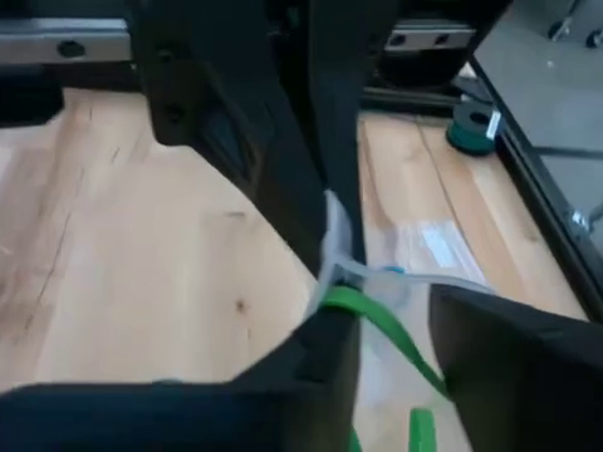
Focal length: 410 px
> Please report the left/right offset of the tape roll from the gripper. Answer in mm. No need to be exact.
right by 132
> How much does the wrist need to advance for the fingertips to be even with the tape roll? Answer in mm. No need to be exact. Number only.
408
